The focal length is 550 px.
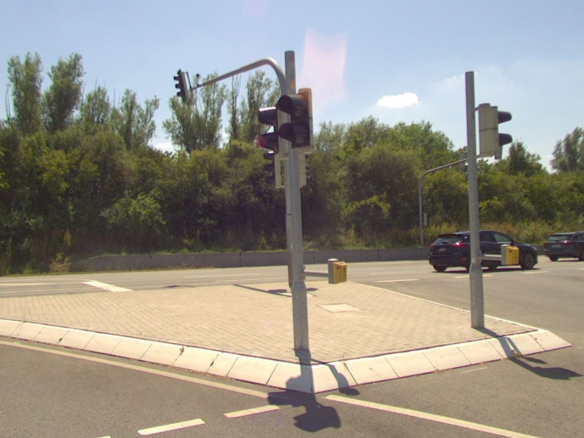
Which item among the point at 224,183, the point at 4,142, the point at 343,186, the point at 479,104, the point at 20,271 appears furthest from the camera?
the point at 343,186

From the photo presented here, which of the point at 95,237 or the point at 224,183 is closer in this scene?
the point at 95,237

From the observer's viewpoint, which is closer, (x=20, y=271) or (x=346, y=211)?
(x=20, y=271)

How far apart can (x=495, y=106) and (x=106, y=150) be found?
2836 cm

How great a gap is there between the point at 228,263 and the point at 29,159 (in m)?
12.9

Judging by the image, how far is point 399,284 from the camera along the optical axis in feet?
49.5

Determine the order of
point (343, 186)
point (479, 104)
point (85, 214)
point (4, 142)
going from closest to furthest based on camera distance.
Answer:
point (479, 104) < point (4, 142) < point (85, 214) < point (343, 186)

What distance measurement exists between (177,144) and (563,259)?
30179mm

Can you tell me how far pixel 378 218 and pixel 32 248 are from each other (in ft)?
77.5

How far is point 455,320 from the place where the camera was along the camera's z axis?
304 inches

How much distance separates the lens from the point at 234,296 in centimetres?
1059

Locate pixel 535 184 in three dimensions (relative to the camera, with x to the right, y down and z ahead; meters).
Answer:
(22.01, -3.03, 51.17)

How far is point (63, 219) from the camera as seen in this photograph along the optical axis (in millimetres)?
30047

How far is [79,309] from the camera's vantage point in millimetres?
8818

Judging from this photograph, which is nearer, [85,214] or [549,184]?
[85,214]

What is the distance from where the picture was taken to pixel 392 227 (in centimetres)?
4097

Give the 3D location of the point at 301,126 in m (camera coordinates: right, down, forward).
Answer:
(0.08, -0.89, 5.46)

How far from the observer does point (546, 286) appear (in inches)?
546

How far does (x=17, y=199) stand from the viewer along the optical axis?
94.2 ft

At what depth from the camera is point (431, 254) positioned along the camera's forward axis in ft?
60.1

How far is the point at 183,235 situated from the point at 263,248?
16.1 ft

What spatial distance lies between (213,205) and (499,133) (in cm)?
2763

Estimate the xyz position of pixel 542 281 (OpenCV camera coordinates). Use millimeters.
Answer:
(6794, 1653, 15355)
